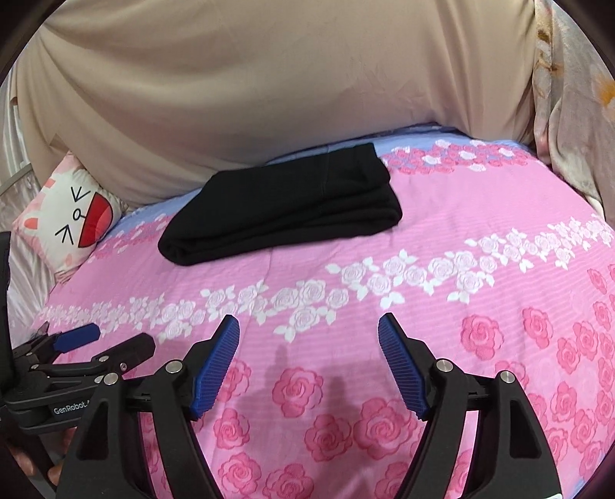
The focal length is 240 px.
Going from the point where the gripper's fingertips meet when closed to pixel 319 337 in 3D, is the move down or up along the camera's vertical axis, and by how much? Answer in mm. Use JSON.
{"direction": "down", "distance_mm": 28}

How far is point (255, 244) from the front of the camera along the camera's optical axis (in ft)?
0.93

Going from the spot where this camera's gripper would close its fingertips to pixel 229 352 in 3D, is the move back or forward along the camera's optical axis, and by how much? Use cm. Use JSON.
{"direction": "back", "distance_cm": 2.4}

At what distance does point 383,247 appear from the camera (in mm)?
245

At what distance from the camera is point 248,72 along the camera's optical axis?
31.5cm

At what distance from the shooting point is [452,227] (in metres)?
0.24

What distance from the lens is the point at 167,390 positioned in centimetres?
6.0

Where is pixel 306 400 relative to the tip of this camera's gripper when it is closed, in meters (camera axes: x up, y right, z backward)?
(-0.067, -0.002, -0.022)

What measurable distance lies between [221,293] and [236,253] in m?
0.06

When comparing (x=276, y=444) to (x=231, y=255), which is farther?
(x=231, y=255)

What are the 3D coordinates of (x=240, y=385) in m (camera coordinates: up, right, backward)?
(-0.104, -0.056, -0.170)

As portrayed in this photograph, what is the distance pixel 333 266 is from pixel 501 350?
178mm

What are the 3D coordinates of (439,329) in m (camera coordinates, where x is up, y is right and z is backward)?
(-0.056, 0.104, -0.163)

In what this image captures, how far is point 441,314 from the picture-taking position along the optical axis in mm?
171

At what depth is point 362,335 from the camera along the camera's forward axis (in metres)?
0.18

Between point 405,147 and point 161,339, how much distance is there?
0.53 meters

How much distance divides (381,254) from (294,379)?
149 mm

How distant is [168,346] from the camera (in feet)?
0.70

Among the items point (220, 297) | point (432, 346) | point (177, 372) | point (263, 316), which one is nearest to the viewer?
point (177, 372)

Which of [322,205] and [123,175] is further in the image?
[123,175]

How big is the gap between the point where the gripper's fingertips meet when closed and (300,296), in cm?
9.4

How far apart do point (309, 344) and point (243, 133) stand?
425mm

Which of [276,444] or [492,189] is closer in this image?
[276,444]

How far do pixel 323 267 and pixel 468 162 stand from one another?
361 mm

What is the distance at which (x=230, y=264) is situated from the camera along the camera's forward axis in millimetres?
291

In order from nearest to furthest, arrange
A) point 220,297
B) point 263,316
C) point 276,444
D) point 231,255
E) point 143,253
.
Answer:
point 276,444
point 263,316
point 220,297
point 231,255
point 143,253

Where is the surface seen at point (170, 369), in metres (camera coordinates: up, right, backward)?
(-0.041, -0.051, -0.070)
